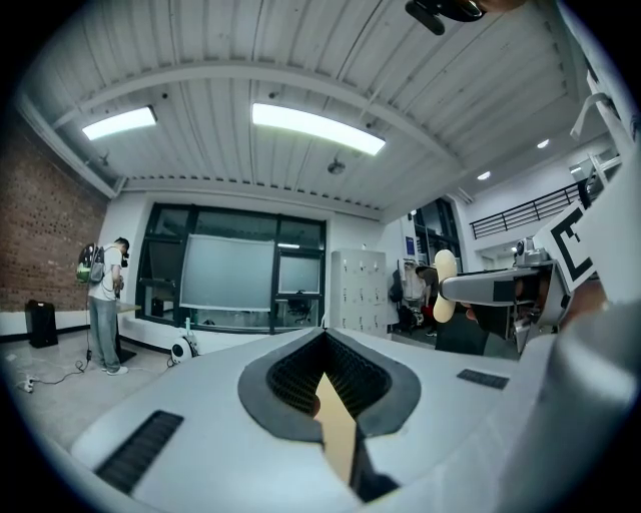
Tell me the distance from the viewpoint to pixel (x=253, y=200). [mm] 2325 mm
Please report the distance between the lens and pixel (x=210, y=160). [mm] 1631 mm
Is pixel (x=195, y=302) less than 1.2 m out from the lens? no
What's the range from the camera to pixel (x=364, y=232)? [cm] 298.1 cm
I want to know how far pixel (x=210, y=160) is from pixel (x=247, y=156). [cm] 58.1 cm
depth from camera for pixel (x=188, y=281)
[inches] 79.2 in
